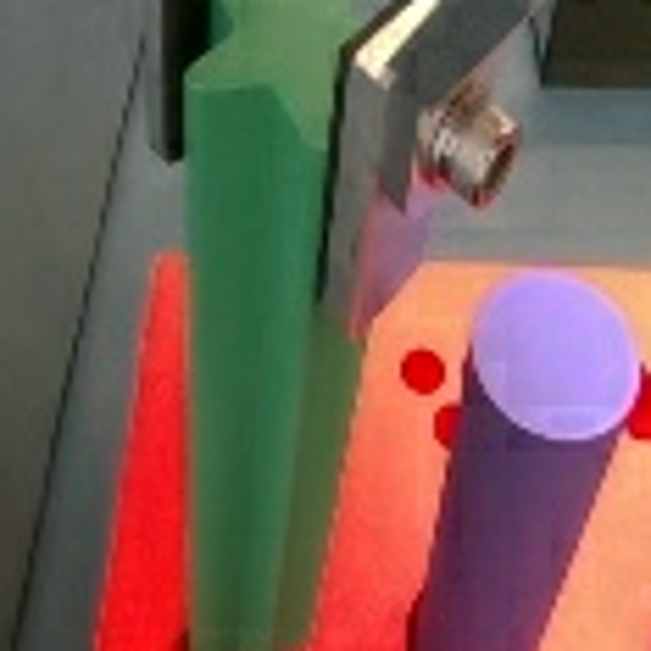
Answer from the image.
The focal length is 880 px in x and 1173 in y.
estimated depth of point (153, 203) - 411 millimeters.
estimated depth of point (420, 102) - 113 millimeters.
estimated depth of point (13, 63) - 378 millimeters.
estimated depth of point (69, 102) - 399 millimeters.
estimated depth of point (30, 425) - 327 millimeters.
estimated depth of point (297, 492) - 181 millimeters.
